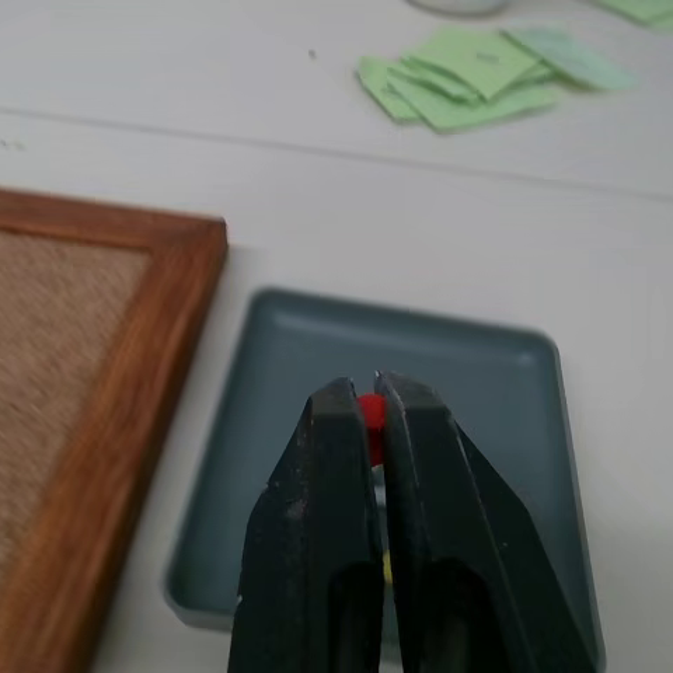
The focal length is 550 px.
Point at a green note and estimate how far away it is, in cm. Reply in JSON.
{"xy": [579, 63], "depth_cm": 30.9}
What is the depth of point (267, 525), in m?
0.065
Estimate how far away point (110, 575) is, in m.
0.120
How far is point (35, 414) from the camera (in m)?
0.138
